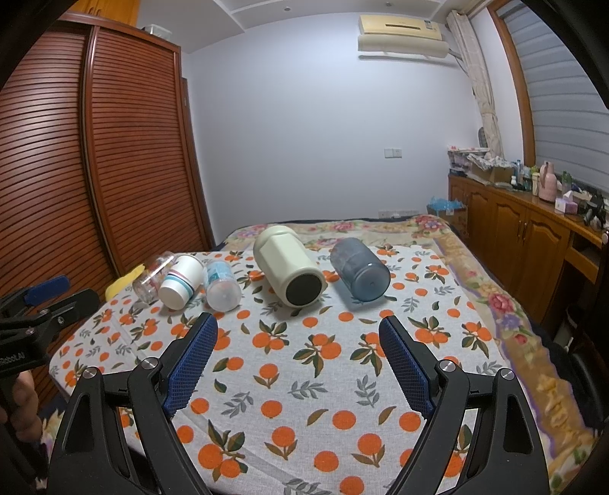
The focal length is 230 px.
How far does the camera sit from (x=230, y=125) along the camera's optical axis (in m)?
2.04

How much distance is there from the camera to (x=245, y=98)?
1.90 meters

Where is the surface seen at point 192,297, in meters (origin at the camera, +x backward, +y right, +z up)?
(-0.385, -0.191, -0.081)

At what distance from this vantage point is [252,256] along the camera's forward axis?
521 millimetres

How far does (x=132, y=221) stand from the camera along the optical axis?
0.85 meters

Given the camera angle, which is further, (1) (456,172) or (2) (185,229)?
(1) (456,172)

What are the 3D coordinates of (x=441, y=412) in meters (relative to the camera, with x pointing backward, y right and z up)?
(-0.046, 0.041, -0.046)

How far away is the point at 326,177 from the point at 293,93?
0.89 meters

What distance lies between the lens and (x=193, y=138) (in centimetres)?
210.9

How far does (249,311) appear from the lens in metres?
0.34

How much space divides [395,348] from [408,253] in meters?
0.40

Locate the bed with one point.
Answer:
[506,305]

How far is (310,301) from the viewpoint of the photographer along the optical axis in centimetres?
33.0

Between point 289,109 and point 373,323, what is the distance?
2.17 meters

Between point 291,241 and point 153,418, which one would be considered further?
point 291,241

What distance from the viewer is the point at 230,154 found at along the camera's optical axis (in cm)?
216.8

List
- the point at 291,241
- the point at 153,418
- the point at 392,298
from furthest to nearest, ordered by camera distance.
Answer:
the point at 291,241, the point at 392,298, the point at 153,418

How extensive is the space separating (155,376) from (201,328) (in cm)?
3.5
